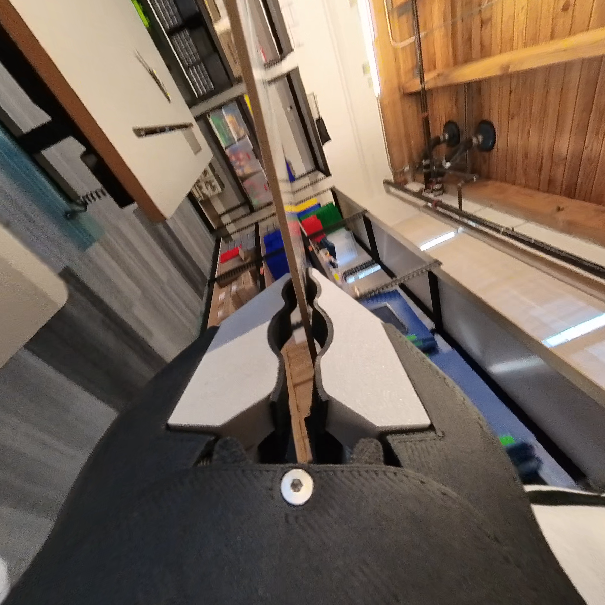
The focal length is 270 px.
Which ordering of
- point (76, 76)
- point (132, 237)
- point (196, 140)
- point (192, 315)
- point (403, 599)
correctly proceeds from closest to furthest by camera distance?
point (403, 599) < point (76, 76) < point (196, 140) < point (132, 237) < point (192, 315)

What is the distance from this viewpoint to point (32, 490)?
831 millimetres

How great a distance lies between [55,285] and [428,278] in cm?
197.7

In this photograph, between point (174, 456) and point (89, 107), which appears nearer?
point (174, 456)

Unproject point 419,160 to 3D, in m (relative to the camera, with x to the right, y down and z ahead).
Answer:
(1.873, -2.279, 4.251)

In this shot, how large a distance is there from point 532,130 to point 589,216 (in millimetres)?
975

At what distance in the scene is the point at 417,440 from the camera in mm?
62

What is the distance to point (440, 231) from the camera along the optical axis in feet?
10.08

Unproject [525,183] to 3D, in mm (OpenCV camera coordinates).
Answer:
(2349, -1255, 2805)

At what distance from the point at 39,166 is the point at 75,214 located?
249mm

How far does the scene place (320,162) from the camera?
370.3 centimetres

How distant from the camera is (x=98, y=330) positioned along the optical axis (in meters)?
1.29

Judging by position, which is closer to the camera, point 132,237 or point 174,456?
point 174,456

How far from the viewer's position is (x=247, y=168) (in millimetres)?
3327

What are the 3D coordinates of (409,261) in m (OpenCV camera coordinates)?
(0.858, -0.330, 2.141)

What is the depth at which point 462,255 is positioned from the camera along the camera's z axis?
2634mm

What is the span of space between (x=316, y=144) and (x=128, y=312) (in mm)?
3064

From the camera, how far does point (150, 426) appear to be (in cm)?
6.5

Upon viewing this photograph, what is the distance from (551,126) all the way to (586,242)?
1.07 m

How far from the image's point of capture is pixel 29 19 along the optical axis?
0.41 meters

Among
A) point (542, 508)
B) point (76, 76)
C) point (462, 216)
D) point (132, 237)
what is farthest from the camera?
point (462, 216)

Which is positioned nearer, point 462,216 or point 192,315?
point 192,315

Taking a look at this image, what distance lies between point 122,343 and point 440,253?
9.286ft
